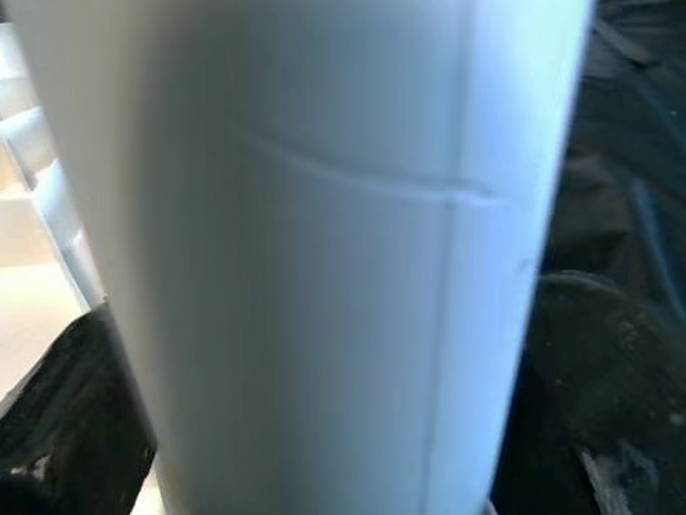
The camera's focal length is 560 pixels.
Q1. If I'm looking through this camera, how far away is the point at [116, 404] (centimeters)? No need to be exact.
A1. 7 centimeters.

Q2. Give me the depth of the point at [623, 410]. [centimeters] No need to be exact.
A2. 6 centimeters.

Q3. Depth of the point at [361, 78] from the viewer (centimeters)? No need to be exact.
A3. 4 centimeters.

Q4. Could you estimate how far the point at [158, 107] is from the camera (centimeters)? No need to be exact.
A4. 4 centimeters.

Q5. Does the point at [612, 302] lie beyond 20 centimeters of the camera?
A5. Nope.

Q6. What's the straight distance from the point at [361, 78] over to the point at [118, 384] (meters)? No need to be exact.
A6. 0.05 meters.

